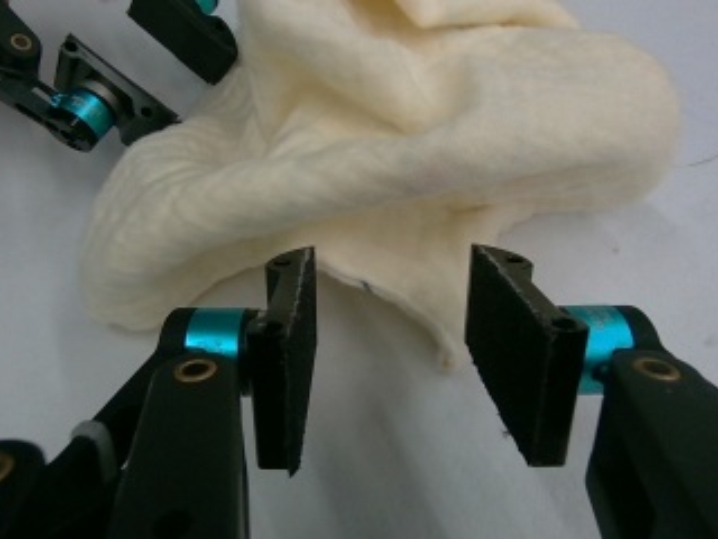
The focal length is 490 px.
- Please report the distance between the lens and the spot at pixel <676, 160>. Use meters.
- Roughly 0.169 m
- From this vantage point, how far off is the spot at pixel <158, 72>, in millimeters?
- Roughly 209 mm
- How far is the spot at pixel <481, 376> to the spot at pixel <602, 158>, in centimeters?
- Roughly 7.4 cm
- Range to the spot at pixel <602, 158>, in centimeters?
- Roughly 13.2 cm
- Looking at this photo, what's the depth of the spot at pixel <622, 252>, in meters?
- Roughly 0.150 m
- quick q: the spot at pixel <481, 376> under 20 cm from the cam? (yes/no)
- Yes
